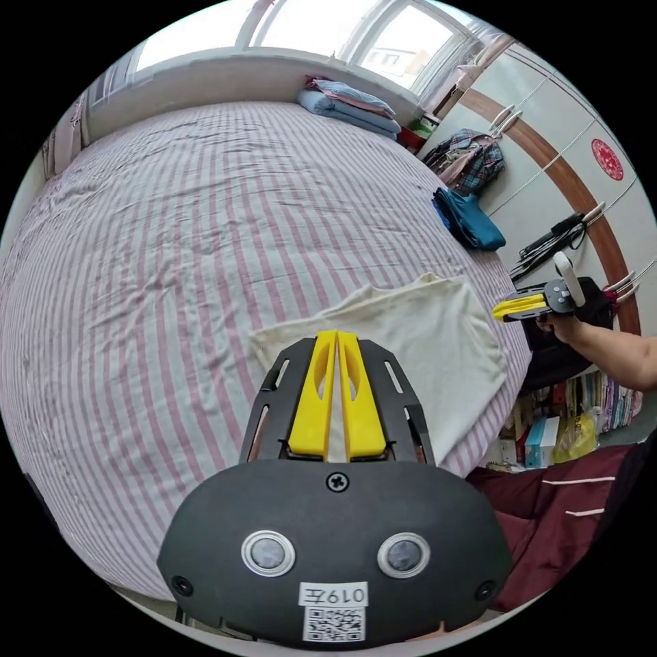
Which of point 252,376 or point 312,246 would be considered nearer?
point 252,376

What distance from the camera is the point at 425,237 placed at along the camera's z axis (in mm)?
471

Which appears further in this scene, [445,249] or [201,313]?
[445,249]

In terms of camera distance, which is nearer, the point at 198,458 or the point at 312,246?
the point at 198,458

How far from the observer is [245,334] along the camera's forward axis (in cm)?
24.3

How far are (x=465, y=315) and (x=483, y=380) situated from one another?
0.532 feet

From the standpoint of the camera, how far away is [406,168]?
0.657 meters

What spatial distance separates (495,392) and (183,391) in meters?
0.608

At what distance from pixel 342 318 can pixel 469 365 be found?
0.313 m

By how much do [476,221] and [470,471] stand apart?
2.699ft

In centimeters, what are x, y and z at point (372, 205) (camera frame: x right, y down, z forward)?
(11.2, -33.6, 44.0)

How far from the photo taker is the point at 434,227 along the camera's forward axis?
52.3 cm

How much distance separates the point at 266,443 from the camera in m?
0.061

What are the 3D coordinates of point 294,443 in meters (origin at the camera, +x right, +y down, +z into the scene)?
(-0.013, 0.040, 0.062)

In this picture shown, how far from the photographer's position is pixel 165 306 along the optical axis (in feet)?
0.713

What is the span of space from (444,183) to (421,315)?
144.8 cm

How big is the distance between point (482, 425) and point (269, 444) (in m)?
0.479

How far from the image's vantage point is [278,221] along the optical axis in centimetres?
31.8

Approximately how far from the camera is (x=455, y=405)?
1.022ft

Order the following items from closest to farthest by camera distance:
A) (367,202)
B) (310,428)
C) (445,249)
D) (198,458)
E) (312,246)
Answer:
(310,428) < (198,458) < (312,246) < (367,202) < (445,249)

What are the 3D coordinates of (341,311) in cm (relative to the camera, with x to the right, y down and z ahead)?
(1.7, -3.1, 28.3)

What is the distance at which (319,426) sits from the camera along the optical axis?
68 mm

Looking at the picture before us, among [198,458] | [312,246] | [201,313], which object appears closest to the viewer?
[198,458]
